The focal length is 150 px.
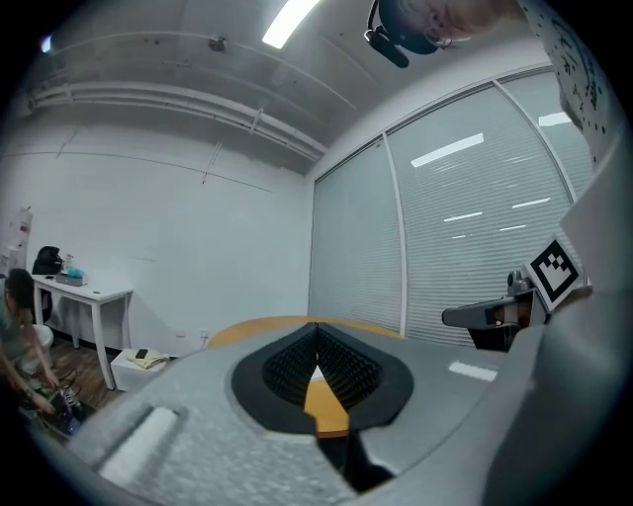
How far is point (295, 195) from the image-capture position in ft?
6.804

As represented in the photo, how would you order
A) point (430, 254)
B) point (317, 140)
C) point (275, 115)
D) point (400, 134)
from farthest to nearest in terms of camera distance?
point (317, 140) > point (275, 115) > point (400, 134) > point (430, 254)

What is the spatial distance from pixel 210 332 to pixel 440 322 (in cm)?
195.8

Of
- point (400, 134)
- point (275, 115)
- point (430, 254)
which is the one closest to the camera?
point (430, 254)

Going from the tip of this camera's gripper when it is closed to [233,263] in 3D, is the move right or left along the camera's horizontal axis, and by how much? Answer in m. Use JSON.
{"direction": "left", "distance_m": 0.901}

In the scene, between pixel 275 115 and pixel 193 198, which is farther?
pixel 275 115

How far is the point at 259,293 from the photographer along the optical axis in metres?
1.626

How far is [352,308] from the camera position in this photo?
116.2cm

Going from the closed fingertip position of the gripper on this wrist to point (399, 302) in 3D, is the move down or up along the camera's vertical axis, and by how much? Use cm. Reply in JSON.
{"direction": "down", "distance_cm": 28.3}

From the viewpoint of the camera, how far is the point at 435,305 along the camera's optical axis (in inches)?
26.81

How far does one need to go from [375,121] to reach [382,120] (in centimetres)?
9.5

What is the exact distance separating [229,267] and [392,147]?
1953mm

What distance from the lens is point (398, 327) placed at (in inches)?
32.77

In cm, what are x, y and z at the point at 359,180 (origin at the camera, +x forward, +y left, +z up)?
(132.0, -42.1, 68.5)

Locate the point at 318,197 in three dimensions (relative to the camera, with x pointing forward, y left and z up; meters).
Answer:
(1.835, -0.042, 0.696)

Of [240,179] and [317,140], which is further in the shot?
[317,140]

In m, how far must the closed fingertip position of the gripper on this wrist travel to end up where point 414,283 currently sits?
0.932

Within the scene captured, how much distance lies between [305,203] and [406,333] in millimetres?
1904

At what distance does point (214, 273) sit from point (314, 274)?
1081 mm

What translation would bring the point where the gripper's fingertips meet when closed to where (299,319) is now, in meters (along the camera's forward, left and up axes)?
(0.927, 0.129, -0.451)

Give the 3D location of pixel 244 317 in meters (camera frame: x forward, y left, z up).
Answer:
(1.491, 0.790, -0.742)

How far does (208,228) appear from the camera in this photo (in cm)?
138.4

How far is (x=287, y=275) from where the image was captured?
185.2 centimetres

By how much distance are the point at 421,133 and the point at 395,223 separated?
0.768 m

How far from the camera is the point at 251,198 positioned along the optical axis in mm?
1701

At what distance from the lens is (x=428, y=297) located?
2.371 feet

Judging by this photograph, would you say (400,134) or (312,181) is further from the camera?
(312,181)
